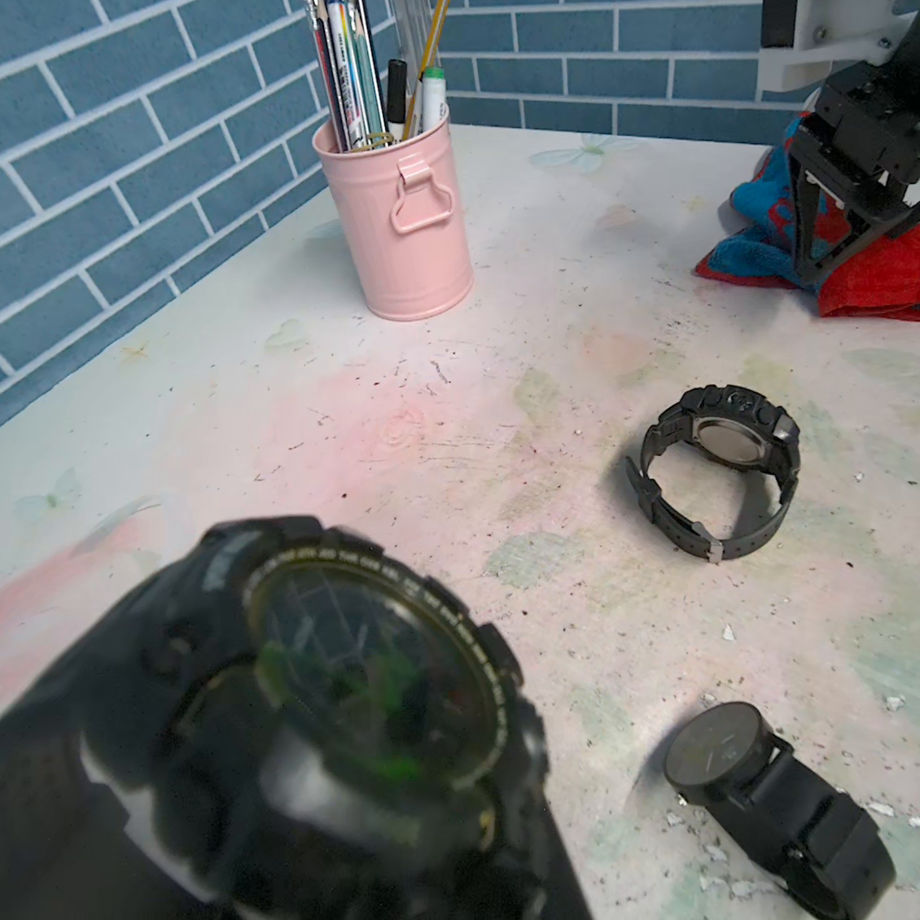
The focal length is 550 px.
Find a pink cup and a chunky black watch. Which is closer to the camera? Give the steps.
Pink cup: pixel (395, 186), depth ≈ 34.8 cm
Chunky black watch: pixel (726, 421), depth ≈ 25.8 cm
Comparison: 25.8 < 34.8
Closer to the camera: chunky black watch
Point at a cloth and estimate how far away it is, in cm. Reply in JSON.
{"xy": [905, 278], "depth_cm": 32.9}
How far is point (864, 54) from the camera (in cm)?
27.5
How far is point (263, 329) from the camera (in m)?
0.44
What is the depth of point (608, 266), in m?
0.42
